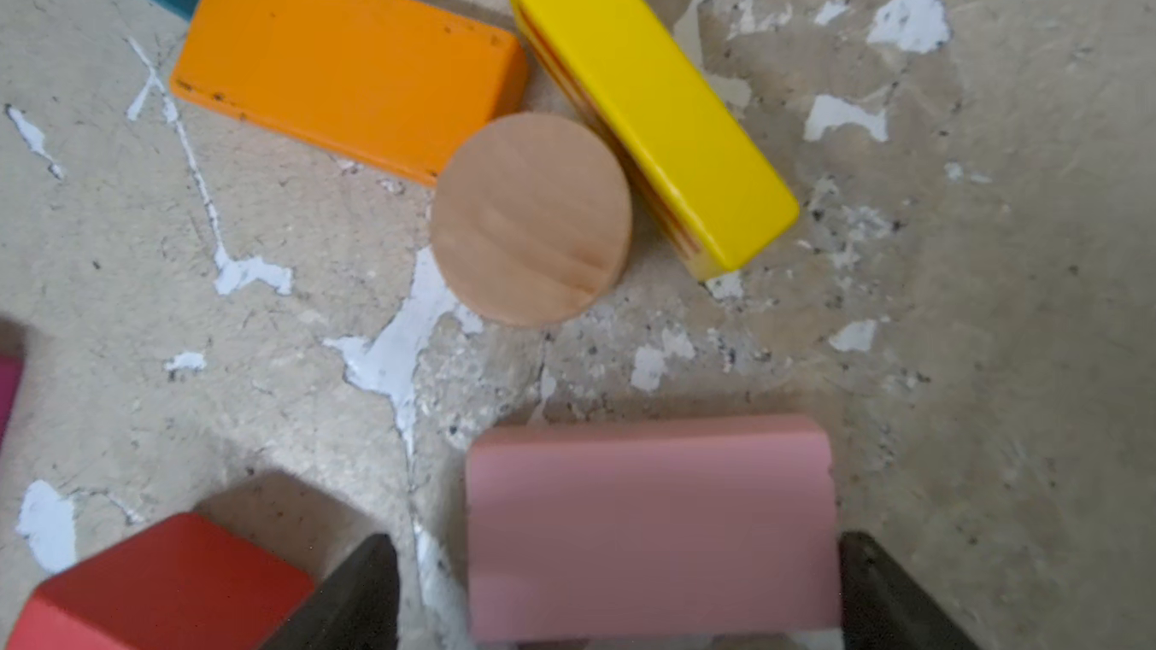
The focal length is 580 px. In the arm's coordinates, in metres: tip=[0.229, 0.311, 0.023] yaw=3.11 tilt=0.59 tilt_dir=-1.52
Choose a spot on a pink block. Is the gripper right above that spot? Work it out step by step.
Pink block: at (648, 522)
Where the gripper would land: (607, 569)
Error right in the image ≈ 0.007 m
Error up in the image ≈ 0.006 m
Image right, in the arm's axes = (cos(yaw), sin(yaw)) = (cos(3.11), sin(3.11)) = (-1.000, 0.032)
Image up, in the arm's axes = (-sin(yaw), cos(yaw)) = (-0.032, -1.000)
Move = error right × image right + error up × image up = 0.007 × (-1.000, 0.032) + 0.006 × (-0.032, -1.000) = (-0.007, -0.006) m
Goal = tip + move = (0.229, 0.311) + (-0.007, -0.006) = (0.222, 0.305) m
Distance to move = √((-0.007)² + (-0.006)²) = 0.009 m
Lined up (within 0.02 m)? 0.009 < 0.02, so yes
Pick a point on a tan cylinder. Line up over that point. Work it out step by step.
Tan cylinder: at (532, 219)
Where the gripper would land: (607, 569)
Error right in the image ≈ -0.011 m
Error up in the image ≈ 0.052 m
Image right, in the arm's axes = (cos(yaw), sin(yaw)) = (cos(3.11), sin(3.11)) = (-1.000, 0.032)
Image up, in the arm's axes = (-sin(yaw), cos(yaw)) = (-0.032, -1.000)
Move = error right × image right + error up × image up = -0.011 × (-1.000, 0.032) + 0.052 × (-0.032, -1.000) = (0.009, -0.052) m
Goal = tip + move = (0.229, 0.311) + (0.009, -0.052) = (0.238, 0.259) m
Distance to move = √(0.009² + (-0.052)²) = 0.053 m
Lined up to begin with (within 0.02 m)? 0.053 ≥ 0.02, so no
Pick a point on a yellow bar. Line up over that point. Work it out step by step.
Yellow bar: at (648, 86)
Where the gripper would land: (607, 569)
Error right in the image ≈ 0.007 m
Error up in the image ≈ 0.070 m
Image right, in the arm's axes = (cos(yaw), sin(yaw)) = (cos(3.11), sin(3.11)) = (-1.000, 0.032)
Image up, in the arm's axes = (-sin(yaw), cos(yaw)) = (-0.032, -1.000)
Move = error right × image right + error up × image up = 0.007 × (-1.000, 0.032) + 0.070 × (-0.032, -1.000) = (-0.009, -0.070) m
Goal = tip + move = (0.229, 0.311) + (-0.009, -0.070) = (0.220, 0.241) m
Distance to move = √((-0.009)² + (-0.070)²) = 0.071 m
Lined up to begin with (within 0.02 m)? 0.071 ≥ 0.02, so no
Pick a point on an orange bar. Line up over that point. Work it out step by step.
Orange bar: at (344, 58)
Where the gripper would land: (607, 569)
Error right in the image ≈ -0.047 m
Error up in the image ≈ 0.081 m
Image right, in the arm's axes = (cos(yaw), sin(yaw)) = (cos(3.11), sin(3.11)) = (-1.000, 0.032)
Image up, in the arm's axes = (-sin(yaw), cos(yaw)) = (-0.032, -1.000)
Move = error right × image right + error up × image up = -0.047 × (-1.000, 0.032) + 0.081 × (-0.032, -1.000) = (0.044, -0.083) m
Goal = tip + move = (0.229, 0.311) + (0.044, -0.083) = (0.273, 0.228) m
Distance to move = √(0.044² + (-0.083)²) = 0.094 m
Lined up to begin with (within 0.02 m)? 0.094 ≥ 0.02, so no
